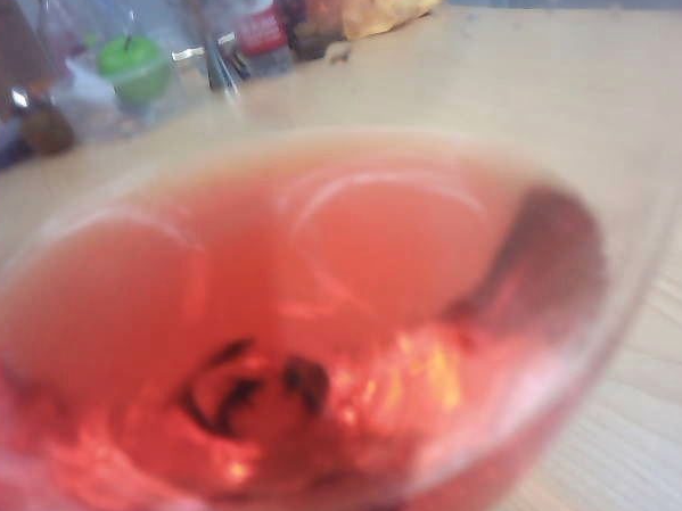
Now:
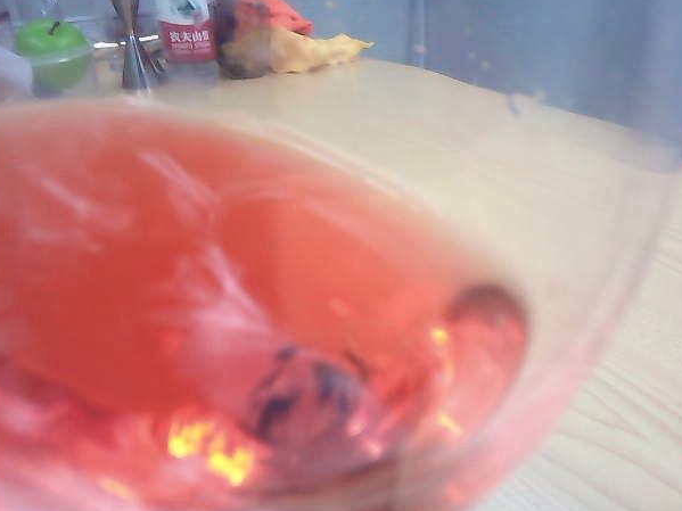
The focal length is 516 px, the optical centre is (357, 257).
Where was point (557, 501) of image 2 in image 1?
[669, 484]
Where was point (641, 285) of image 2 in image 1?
out of view
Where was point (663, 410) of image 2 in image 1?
out of view
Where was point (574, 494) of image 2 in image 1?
out of view
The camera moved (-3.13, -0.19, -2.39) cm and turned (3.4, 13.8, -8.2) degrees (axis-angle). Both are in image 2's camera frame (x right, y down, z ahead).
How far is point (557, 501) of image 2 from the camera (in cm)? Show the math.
Same point in image 1: (669, 484)
Lens distortion: small
Without the rotation = (669, 484) rotated by (-3.4, -13.8, 8.2) degrees = (491, 528)
Parallax in x = 491 - 557 = -66 px
Pixels from centre = 491 - 357 = 134 px
Depth = (focal length * move right - pixels from centre * move ahead) / parallax = (516 * (-3.13) - 134 * (-2.39)) / (-66) = (-1615.08 - (-320.26)) / (-66) = -1294.82 / (-66) = 19.6 cm
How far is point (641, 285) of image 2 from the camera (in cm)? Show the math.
Same point in image 1: out of view, so can't triangulate
Depth: about 32.8 cm
